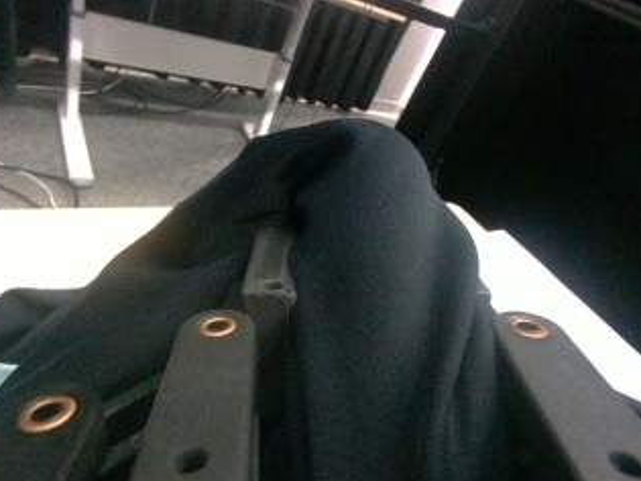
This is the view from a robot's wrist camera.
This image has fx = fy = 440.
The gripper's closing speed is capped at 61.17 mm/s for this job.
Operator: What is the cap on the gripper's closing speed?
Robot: The gripper's closing speed is capped at 61.17 mm/s.
Operator: Measure the spot at pixel (23, 259) to the spot at pixel (224, 233), straight line. Answer in cm.
Robot: 30.8 cm
Operator: Identify whichever of the dark garment at (363, 304) and the spot at pixel (23, 259) lies farther from the camera.
Robot: the spot at pixel (23, 259)
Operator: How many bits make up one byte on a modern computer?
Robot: Eight bits
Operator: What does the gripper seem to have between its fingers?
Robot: Dark fabric
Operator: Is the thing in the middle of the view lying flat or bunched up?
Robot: Bunched up
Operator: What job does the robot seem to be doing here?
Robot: Handling or folding cloth
